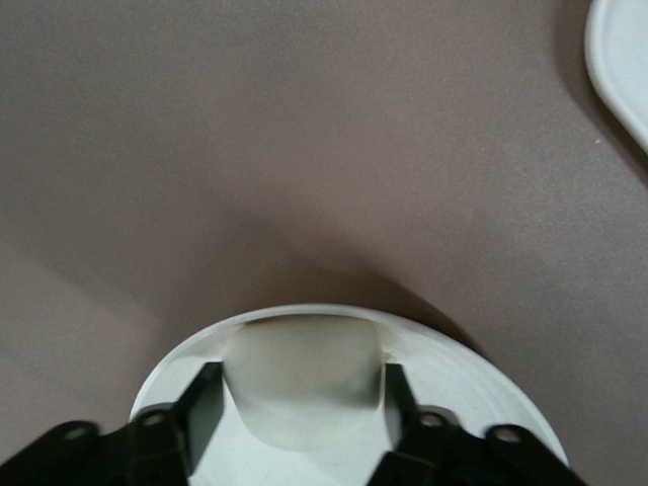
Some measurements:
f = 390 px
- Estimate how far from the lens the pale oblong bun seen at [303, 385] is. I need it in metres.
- Somewhere near 0.138 m.
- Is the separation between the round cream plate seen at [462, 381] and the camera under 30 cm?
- Yes.
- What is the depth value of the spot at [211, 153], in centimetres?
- The depth is 15.8 cm.
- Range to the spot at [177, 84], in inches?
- Estimated at 6.0 in.
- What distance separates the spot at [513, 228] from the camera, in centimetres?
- Roughly 14.8 cm.
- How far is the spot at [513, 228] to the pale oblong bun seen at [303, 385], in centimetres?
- I get 9.7 cm.
